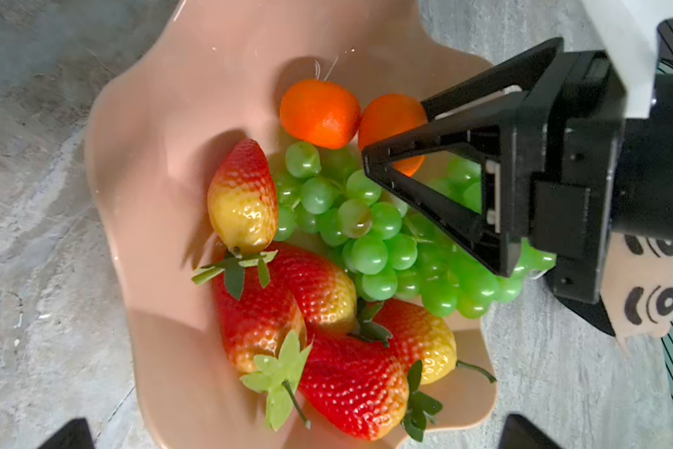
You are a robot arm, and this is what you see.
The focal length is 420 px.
### Along the gripper's pointing direction, would the strawberries near (344, 386) lie beyond a 5 centimetres advance?
yes

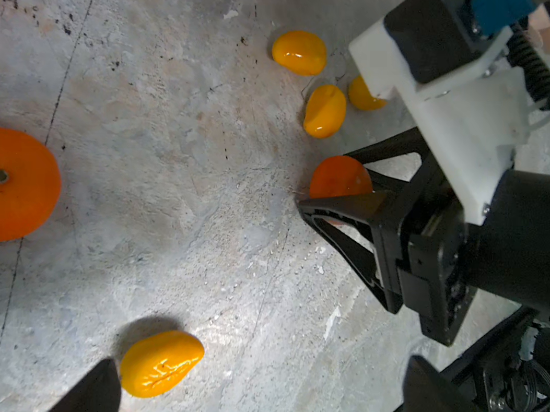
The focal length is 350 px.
### Along the gripper's pointing direction, would the yellow ovals near (323, 110) lie beyond a 20 centimetres advance?
no

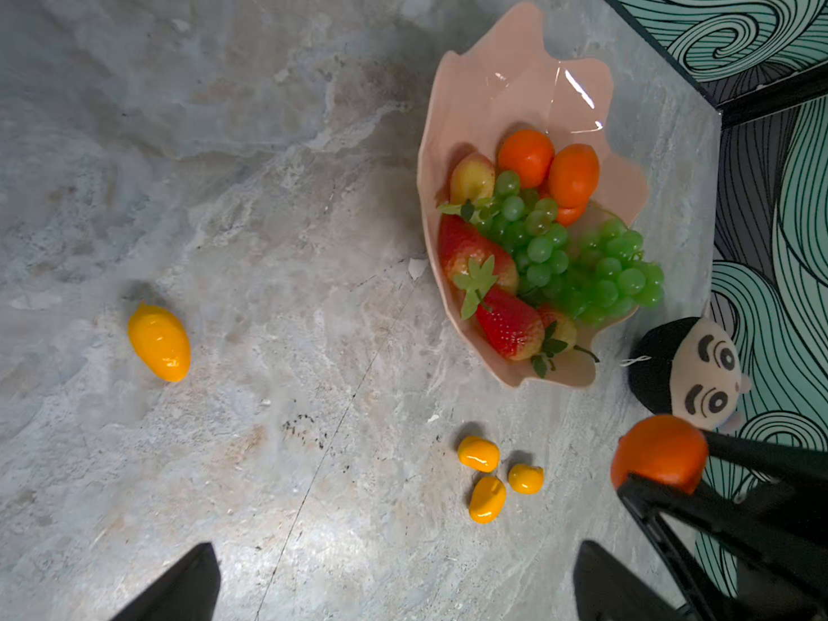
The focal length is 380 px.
### Along the gripper's pointing direction, would the plush doll near (695, 371) lie beyond a 50 centimetres advance?
no

